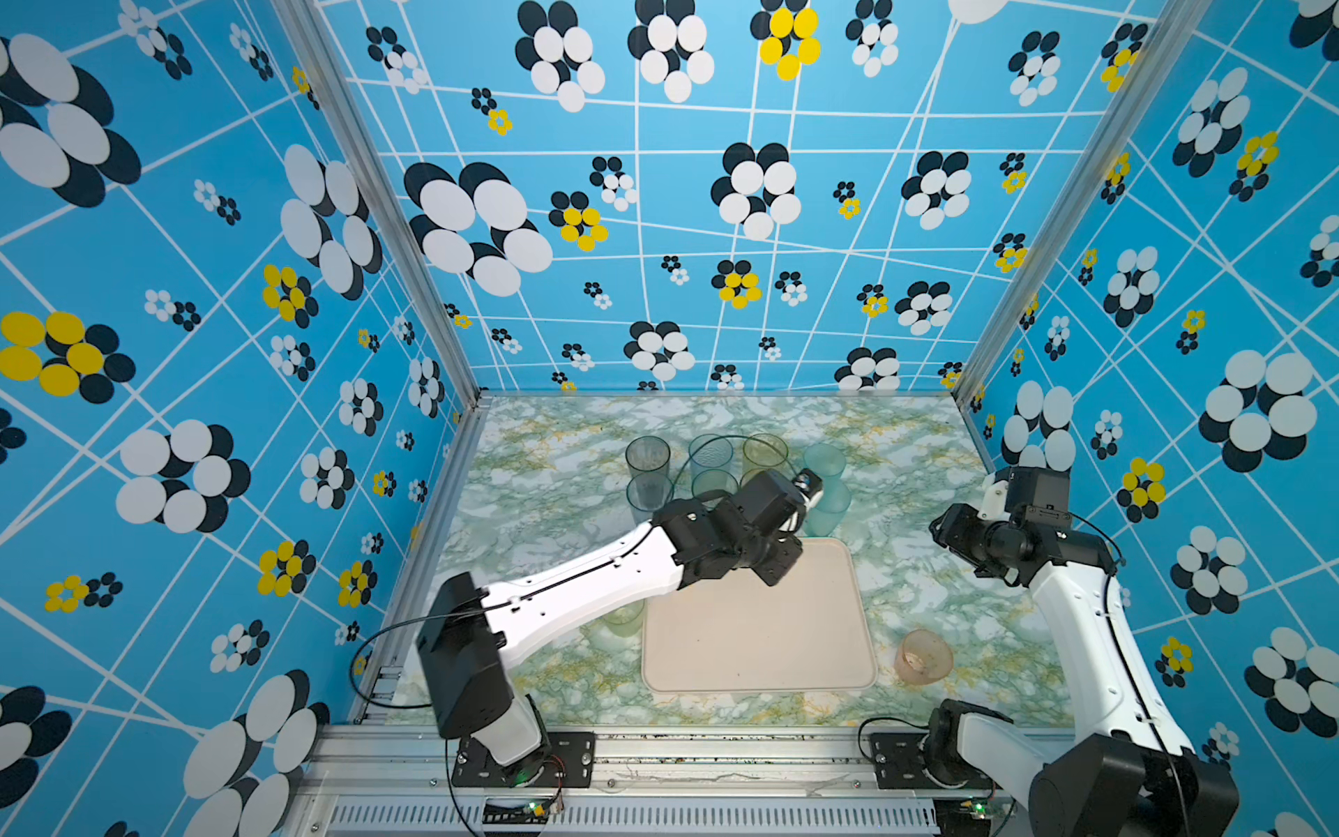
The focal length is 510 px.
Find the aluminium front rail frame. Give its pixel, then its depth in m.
(404, 780), 0.744 m
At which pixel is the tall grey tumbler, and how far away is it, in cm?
(657, 454), 96.8 cm
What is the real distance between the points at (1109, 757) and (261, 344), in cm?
97.8
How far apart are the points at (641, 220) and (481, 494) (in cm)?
62.6
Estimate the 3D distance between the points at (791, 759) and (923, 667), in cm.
26.0
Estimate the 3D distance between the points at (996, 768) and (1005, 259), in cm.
87.5
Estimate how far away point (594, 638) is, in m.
0.871
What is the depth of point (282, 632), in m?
0.705
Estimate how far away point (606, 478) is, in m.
1.088
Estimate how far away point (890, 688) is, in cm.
81.6
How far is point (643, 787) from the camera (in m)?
0.736
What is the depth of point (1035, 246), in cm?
96.5
